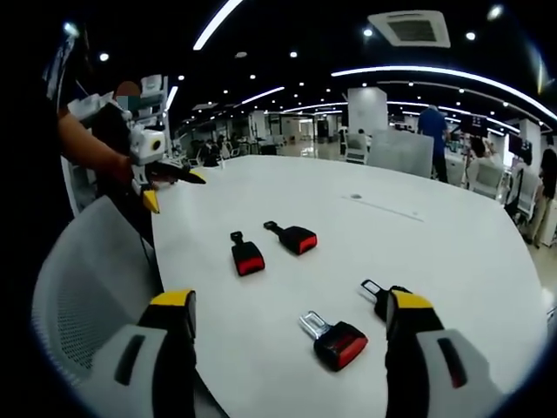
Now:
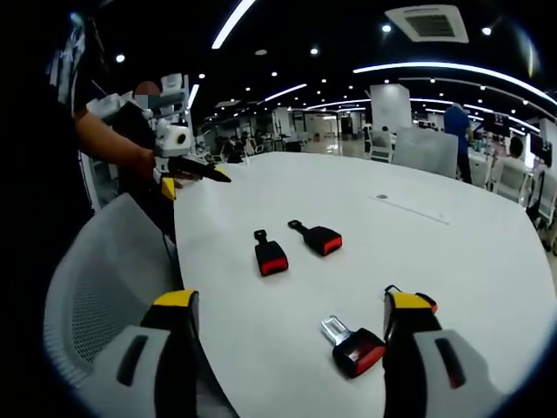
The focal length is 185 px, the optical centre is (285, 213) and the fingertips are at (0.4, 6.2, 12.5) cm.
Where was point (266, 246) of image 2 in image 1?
[243, 247]
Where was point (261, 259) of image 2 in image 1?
[238, 259]
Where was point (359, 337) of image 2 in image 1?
[338, 330]
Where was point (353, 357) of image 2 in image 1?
[334, 350]
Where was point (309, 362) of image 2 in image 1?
[291, 357]
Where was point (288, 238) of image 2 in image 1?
[264, 238]
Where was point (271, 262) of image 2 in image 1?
[247, 262]
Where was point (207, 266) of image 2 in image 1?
[185, 267]
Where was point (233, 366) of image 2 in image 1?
[217, 364]
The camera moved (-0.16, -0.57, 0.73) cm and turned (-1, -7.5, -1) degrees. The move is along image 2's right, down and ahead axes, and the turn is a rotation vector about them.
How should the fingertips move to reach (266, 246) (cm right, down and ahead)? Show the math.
In image 1: (243, 247)
Lens distortion: small
Corrected for the turn = (243, 247) rotated by (1, 7.5, 1) degrees = (267, 242)
Disparity in y = 242 - 246 = -4 px, too small to triangulate
Estimated depth ~ 32.6 cm
Right of the camera = (x - centre x) * depth / focal length = (266 - 285) * 32.6 / 185 = -3.3 cm
Down from the camera = (y - centre y) * depth / focal length = (246 - 213) * 32.6 / 185 = 5.8 cm
From the fingertips = (right, down, depth) - fingertips = (-3.3, 5.8, 32.6) - (0.4, 6.2, 12.5) = (-3.7, -0.4, 20.1) cm
If I closed now, would that point be between the fingertips? no
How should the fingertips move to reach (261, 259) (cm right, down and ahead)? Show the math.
In image 1: (238, 259)
Lens distortion: small
Corrected for the turn = (238, 259) rotated by (1, 7.5, 1) degrees = (262, 254)
Disparity in y = 254 - 259 = -5 px, too small to triangulate
Estimated depth ~ 29.2 cm
Right of the camera = (x - centre x) * depth / focal length = (261 - 285) * 29.2 / 185 = -3.8 cm
Down from the camera = (y - centre y) * depth / focal length = (259 - 213) * 29.2 / 185 = 7.3 cm
From the fingertips = (right, down, depth) - fingertips = (-3.8, 7.3, 29.2) - (0.4, 6.2, 12.5) = (-4.2, 1.1, 16.7) cm
If I closed now, would that point be between the fingertips? no
